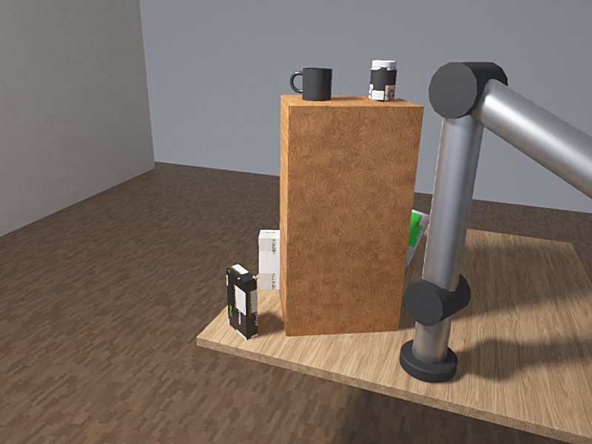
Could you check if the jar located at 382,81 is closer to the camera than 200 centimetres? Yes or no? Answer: Yes
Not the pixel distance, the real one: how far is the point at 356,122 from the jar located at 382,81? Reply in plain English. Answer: The straight-line distance between the point at 356,122 and the jar located at 382,81 is 15 centimetres.
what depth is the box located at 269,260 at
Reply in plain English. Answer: In camera coordinates, the box located at 269,260 has a depth of 147 centimetres.
